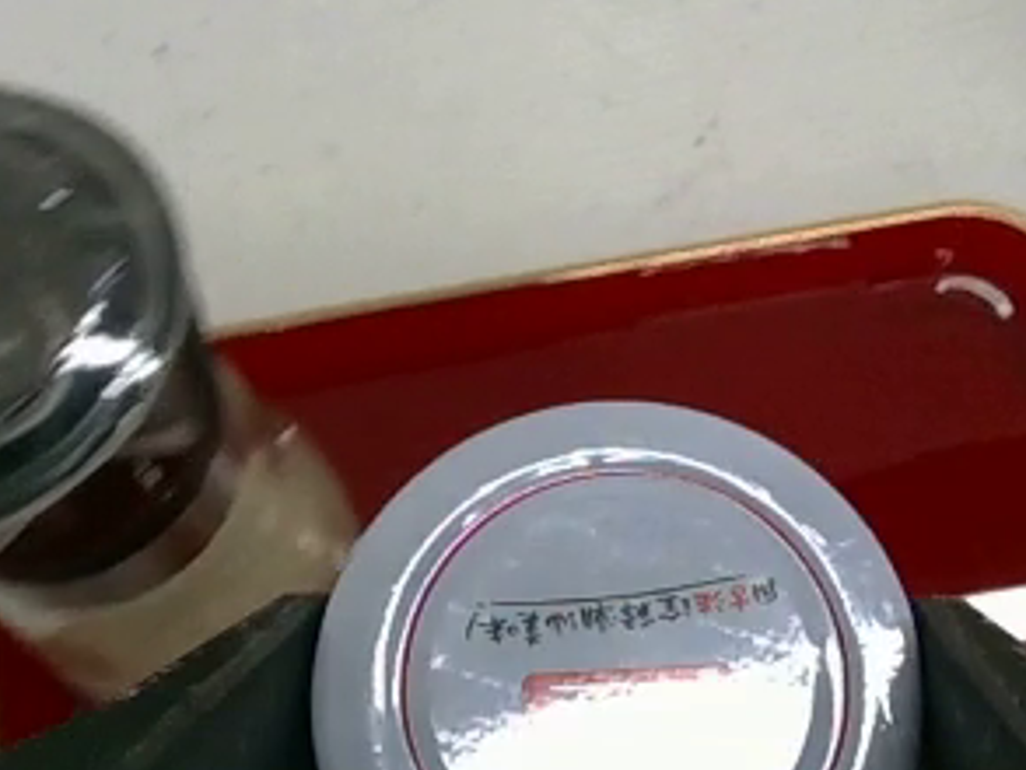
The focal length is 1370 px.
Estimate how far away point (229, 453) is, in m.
0.204
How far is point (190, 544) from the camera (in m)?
0.204
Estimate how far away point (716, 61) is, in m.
0.338
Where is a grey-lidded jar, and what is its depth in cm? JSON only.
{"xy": [614, 705], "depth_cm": 13.4}
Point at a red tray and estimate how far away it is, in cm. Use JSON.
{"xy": [926, 355], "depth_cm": 30.9}
